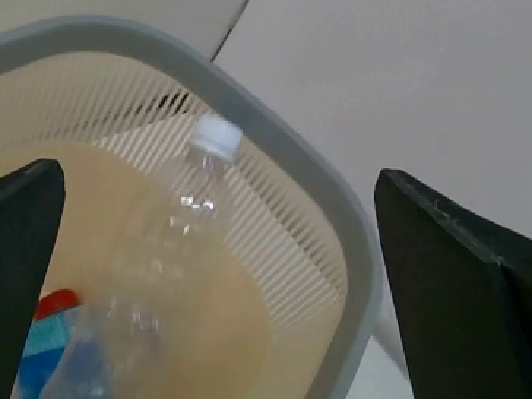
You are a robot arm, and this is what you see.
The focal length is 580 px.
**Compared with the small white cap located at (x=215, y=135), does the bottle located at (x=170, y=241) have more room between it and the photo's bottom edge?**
no

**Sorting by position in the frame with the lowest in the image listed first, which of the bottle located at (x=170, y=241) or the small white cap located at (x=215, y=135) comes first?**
the bottle

